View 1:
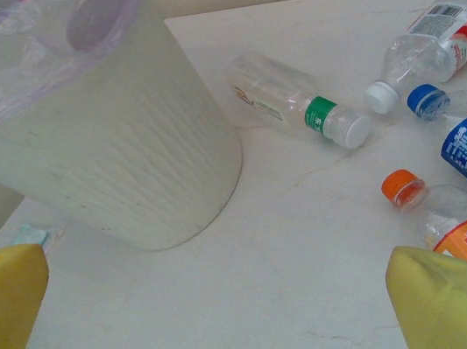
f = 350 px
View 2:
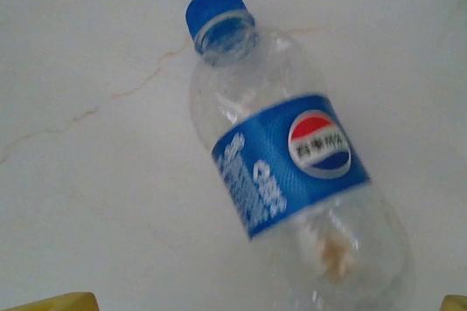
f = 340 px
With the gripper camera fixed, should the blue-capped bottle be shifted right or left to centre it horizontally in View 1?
Left

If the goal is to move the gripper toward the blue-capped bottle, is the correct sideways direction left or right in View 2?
Right

